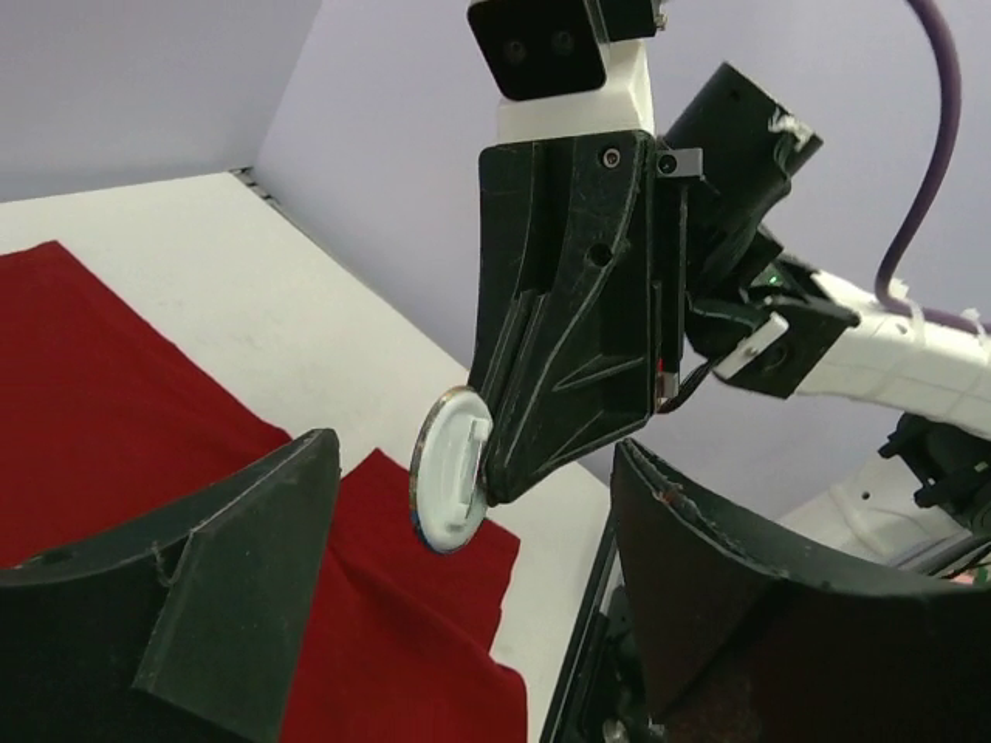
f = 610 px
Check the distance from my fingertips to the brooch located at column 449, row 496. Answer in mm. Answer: 15
